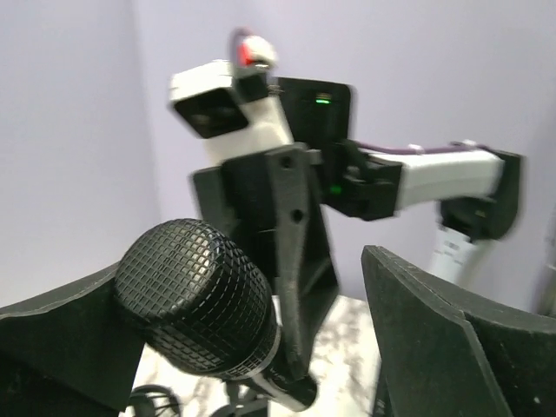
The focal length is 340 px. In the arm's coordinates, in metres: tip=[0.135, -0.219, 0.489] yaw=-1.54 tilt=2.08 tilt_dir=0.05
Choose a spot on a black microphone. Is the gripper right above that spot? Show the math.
Black microphone: at (194, 295)
Going straight down, the gripper lands at: (265, 377)
Error right in the picture ≈ -0.020 m
Error up in the picture ≈ -0.045 m (measured in the arm's xy plane; from this camera angle, the point appears above the landing spot)
Picture right, in the arm's axes = (cos(yaw), sin(yaw)) = (cos(-1.54), sin(-1.54)) = (0.031, -1.000)
Picture up, in the arm's axes = (-sin(yaw), cos(yaw)) = (1.000, 0.031)
Move = error right × picture right + error up × picture up = -0.020 × (0.031, -1.000) + (-0.045) × (1.000, 0.031) = (-0.046, 0.019) m
Target = tip + move = (0.135, -0.219) + (-0.046, 0.019) = (0.089, -0.200) m
Length of the move = √((-0.046)² + 0.019²) = 0.050 m
Lined up (within 0.02 m)? 0.050 ≥ 0.02, so no
